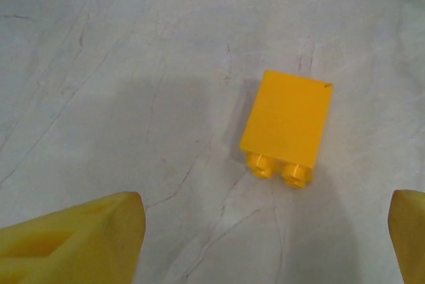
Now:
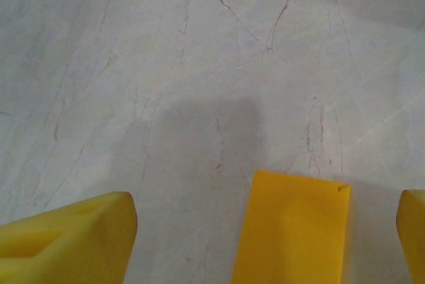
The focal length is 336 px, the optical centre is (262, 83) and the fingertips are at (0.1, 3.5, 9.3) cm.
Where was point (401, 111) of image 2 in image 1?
[372, 53]
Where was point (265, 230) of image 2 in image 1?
[269, 109]
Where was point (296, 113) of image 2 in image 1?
[293, 46]
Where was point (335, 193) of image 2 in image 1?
[322, 88]
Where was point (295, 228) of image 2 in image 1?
[291, 109]
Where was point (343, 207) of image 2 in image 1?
[327, 97]
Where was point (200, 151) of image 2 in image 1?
[212, 65]
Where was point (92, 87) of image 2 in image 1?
[116, 6]
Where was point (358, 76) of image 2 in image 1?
[344, 25]
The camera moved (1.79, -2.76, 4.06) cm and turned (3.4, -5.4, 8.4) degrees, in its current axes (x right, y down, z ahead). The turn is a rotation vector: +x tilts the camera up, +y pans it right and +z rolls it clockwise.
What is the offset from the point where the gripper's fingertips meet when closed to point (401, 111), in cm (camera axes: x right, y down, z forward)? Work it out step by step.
In image 1: (372, 53)
Lens distortion: small
Corrected for the turn = (372, 53) rotated by (-3.4, 5.4, -8.4) degrees = (403, 54)
Shift in y = 54 - 111 = -57 px
Pixels from centre = 54 - 83 = -29 px
Depth = (focal length * move down - pixels from centre * move ahead) / shift = (336 * (-2.76) - (-29) * 4.06) / (-57) = (-927.36 - (-117.74)) / (-57) = -809.62 / (-57) = 14.2 cm
Right of the camera = (x - centre x) * depth / focal length = (401 - 262) * 14.2 / 336 = 5.9 cm
Down from the camera = (y - centre y) * depth / focal length = (111 - 83) * 14.2 / 336 = 1.2 cm
Offset = (right, down, depth) - fingertips = (5.9, 1.2, 14.2) - (0.1, 3.5, 9.3) = (5.8, -2.3, 4.9) cm
Between the fingers? no
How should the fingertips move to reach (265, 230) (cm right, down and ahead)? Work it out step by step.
In image 1: (269, 109)
Lens distortion: small
Corrected for the turn = (269, 109) rotated by (-3.4, 5.4, -8.4) degrees = (306, 126)
Shift in y = 126 - 230 = -104 px
Pixels from centre = 126 - 83 = 43 px
Depth = (focal length * move down - pixels from centre * move ahead) / shift = (336 * (-2.76) - 43 * 4.06) / (-104) = (-927.36 - 174.58) / (-104) = -1101.94 / (-104) = 10.6 cm
Right of the camera = (x - centre x) * depth / focal length = (265 - 262) * 10.6 / 336 = 0.1 cm
Down from the camera = (y - centre y) * depth / focal length = (230 - 83) * 10.6 / 336 = 4.6 cm
Offset = (right, down, depth) - fingertips = (0.1, 4.6, 10.6) - (0.1, 3.5, 9.3) = (0.0, 1.1, 1.3) cm
Between the fingers? maybe
